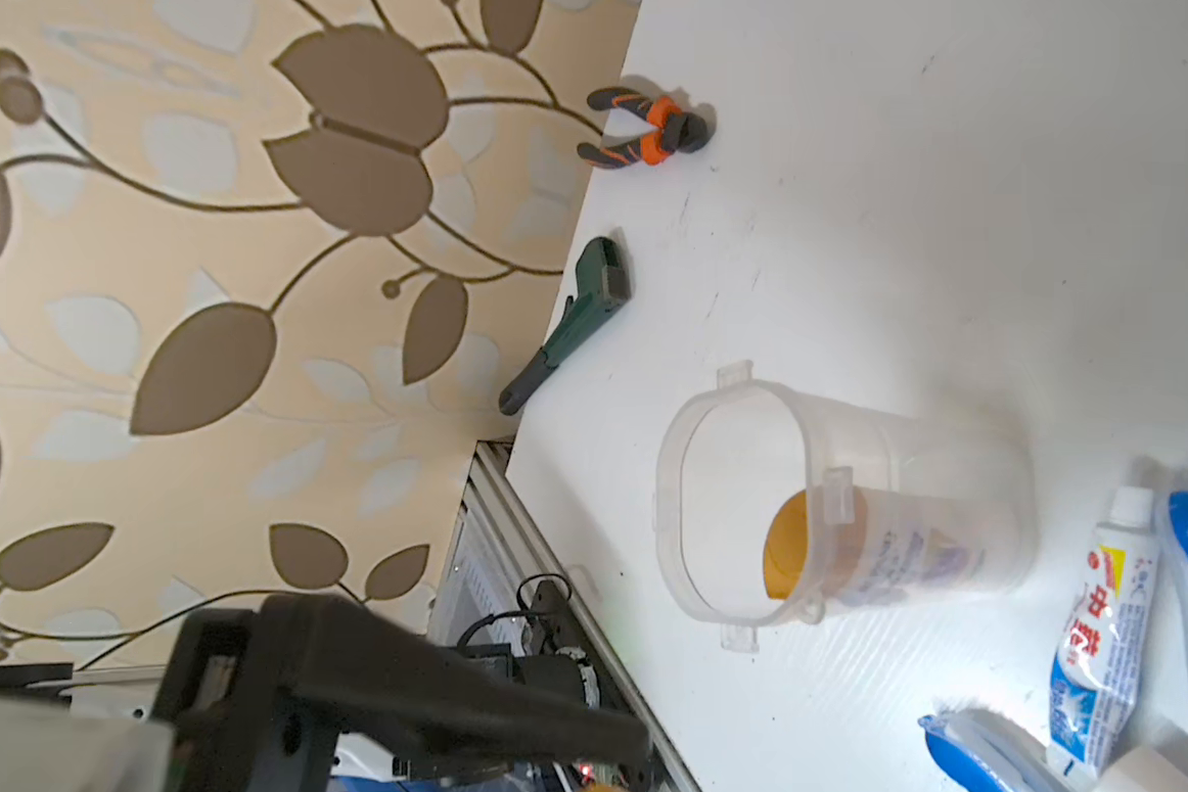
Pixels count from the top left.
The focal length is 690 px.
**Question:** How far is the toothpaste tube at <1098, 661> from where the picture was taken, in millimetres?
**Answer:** Approximately 248 millimetres

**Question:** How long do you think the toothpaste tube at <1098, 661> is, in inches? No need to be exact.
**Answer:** Approximately 4 inches

